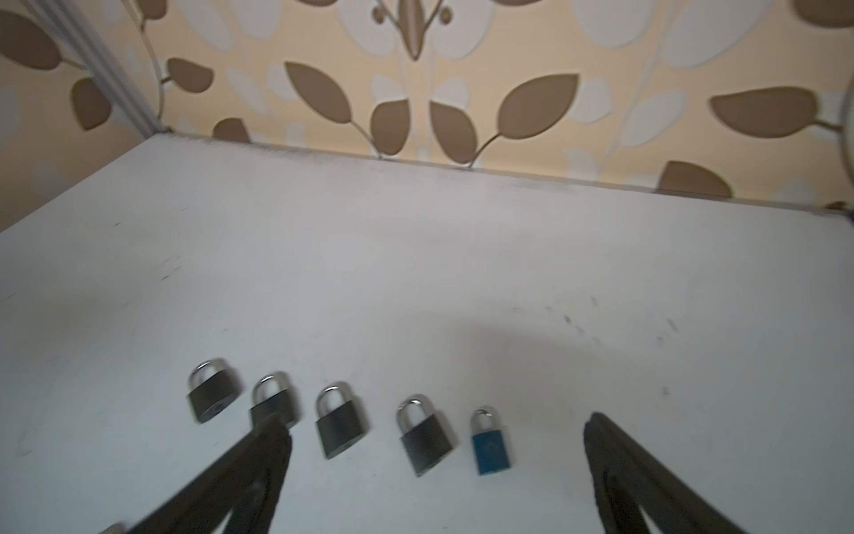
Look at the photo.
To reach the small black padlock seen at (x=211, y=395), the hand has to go left.
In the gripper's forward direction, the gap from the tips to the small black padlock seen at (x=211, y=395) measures 12 centimeters.
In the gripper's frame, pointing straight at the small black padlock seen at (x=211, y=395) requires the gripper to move down.
